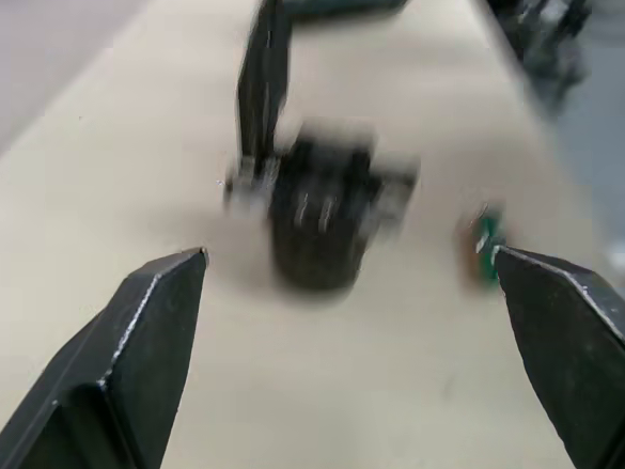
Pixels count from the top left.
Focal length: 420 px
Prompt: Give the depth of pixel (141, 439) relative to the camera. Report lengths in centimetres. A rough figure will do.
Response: 7 centimetres

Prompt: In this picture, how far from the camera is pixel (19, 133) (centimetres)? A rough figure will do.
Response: 31 centimetres

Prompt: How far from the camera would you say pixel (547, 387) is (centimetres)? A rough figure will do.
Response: 8 centimetres

